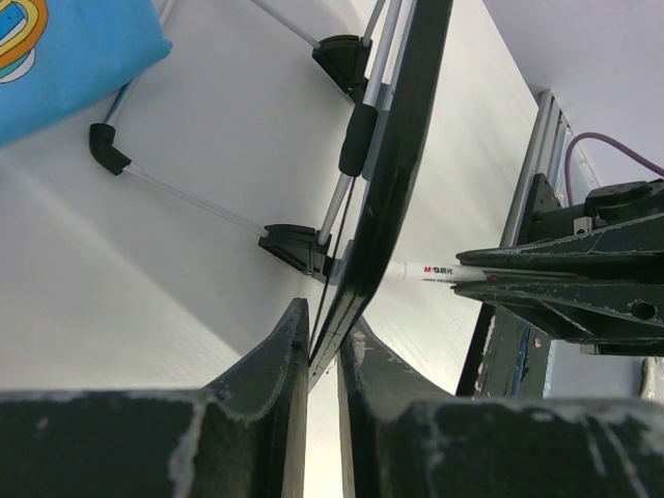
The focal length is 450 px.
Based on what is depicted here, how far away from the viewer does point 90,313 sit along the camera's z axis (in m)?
0.20

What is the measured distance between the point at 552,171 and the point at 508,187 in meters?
0.14

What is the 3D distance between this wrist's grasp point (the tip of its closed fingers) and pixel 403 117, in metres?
0.09

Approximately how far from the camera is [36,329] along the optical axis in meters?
0.18

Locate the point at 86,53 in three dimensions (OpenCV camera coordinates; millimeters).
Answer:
(-108, -86, 196)

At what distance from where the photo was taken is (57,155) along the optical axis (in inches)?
7.89

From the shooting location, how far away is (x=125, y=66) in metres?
0.21

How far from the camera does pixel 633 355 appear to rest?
9.21 inches

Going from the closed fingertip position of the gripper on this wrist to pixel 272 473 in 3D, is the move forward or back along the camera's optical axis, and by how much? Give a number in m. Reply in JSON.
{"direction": "back", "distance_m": 0.091}

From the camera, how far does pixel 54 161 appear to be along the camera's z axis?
199 millimetres

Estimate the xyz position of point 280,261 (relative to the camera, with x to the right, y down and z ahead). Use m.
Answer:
(-0.032, 0.008, 0.276)

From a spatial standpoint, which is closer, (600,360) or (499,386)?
(499,386)

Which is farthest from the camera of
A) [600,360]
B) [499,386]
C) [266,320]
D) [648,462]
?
[600,360]

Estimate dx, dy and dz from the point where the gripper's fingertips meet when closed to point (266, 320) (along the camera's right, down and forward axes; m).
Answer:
(-0.035, 0.022, 0.110)

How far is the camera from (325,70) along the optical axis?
339mm

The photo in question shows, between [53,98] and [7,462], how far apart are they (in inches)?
7.86

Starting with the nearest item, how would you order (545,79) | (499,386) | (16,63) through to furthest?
1. (16,63)
2. (499,386)
3. (545,79)

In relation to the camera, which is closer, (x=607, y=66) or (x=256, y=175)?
(x=256, y=175)

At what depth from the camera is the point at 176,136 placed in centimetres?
24.4

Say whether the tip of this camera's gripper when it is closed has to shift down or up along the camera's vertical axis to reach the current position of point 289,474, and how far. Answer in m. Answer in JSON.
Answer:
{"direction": "down", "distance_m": 0.019}

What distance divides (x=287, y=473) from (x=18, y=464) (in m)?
0.05

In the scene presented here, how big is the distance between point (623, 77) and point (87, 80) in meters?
0.73

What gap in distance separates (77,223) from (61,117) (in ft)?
0.15

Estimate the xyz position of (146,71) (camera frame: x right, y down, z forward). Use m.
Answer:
(-0.100, -0.096, 0.239)

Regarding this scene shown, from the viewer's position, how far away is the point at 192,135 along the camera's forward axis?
0.25 m

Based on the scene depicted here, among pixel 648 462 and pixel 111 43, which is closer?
pixel 648 462
